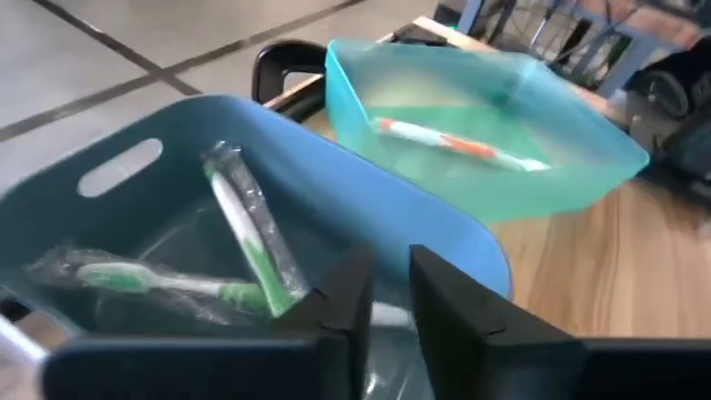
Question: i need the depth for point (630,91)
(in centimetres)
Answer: 53.4 centimeters or so.

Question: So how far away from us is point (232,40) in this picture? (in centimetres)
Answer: That's 216.9 centimeters.

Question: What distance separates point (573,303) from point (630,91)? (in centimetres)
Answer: It comes to 43.6 centimeters.

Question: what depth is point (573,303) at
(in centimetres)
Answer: I'd estimate 27.0 centimeters.

